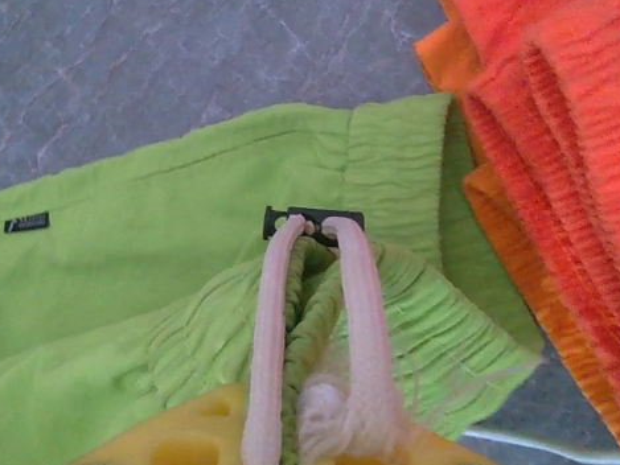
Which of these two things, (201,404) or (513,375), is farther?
(513,375)

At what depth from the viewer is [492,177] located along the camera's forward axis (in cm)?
23.1

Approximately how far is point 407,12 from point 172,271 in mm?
201

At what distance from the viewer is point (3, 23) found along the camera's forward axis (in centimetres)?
38.9

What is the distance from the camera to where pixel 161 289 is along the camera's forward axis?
0.316 metres

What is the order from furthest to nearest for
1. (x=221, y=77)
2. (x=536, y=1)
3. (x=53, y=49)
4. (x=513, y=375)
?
(x=53, y=49)
(x=221, y=77)
(x=536, y=1)
(x=513, y=375)

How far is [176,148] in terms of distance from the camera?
31.6cm

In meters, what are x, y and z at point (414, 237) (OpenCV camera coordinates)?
(0.046, 0.002, 0.235)

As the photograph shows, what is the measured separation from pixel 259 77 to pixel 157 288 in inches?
5.65

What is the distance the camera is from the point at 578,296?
0.189 metres

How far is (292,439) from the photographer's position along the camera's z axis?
0.236ft

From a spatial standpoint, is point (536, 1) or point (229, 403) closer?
point (229, 403)

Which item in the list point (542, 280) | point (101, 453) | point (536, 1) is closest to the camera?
point (101, 453)

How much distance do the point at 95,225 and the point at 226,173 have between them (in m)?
0.104

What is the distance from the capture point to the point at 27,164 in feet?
1.202

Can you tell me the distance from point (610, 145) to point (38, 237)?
0.341m

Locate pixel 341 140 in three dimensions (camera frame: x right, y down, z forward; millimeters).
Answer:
(16, -47, 263)

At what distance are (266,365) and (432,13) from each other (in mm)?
247

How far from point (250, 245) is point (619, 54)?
19.9cm

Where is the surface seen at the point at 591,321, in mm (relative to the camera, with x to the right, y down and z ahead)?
(98, 31, 187)

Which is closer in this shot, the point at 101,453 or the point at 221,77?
the point at 101,453

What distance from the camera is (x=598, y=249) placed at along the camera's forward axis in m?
0.181

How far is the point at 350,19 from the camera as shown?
0.288m
